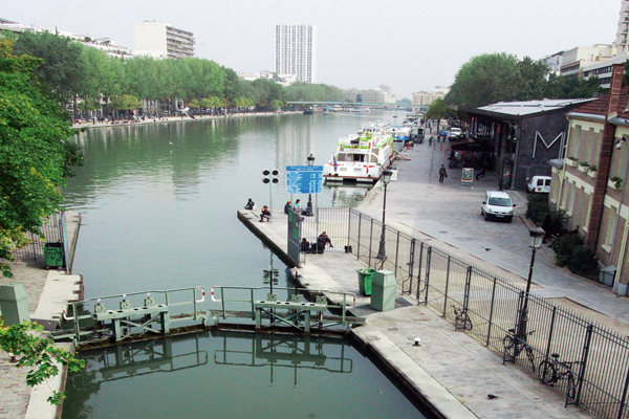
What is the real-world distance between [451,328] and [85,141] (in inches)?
2949

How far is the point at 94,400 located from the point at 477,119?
234ft

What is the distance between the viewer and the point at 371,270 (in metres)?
17.9

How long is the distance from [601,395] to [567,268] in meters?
11.1

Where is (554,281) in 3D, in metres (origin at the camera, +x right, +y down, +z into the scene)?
(9.28, 2.78, 19.86)

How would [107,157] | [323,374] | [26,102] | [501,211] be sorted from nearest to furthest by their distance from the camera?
[323,374]
[26,102]
[501,211]
[107,157]

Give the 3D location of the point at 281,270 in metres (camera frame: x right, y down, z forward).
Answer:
(-1.45, 2.70, 22.56)

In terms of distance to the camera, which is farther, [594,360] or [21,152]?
[21,152]

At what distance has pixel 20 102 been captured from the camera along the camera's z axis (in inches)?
714

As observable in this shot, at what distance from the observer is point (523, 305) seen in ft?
45.0

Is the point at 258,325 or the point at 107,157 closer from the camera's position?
the point at 258,325

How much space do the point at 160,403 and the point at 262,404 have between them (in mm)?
2560

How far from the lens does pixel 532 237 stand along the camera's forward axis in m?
13.1

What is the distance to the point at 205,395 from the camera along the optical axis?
43.4ft

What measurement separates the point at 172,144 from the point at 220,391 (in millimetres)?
68009

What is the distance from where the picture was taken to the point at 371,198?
3791 cm

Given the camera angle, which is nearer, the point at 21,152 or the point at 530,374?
the point at 530,374

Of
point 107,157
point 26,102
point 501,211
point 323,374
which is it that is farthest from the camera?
point 107,157

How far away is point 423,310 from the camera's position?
16.6m

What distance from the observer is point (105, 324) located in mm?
16344

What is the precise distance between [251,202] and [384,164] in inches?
969

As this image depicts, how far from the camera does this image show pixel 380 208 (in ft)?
110

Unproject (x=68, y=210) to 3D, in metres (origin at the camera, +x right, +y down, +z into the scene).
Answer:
(-16.01, 0.03, 33.41)
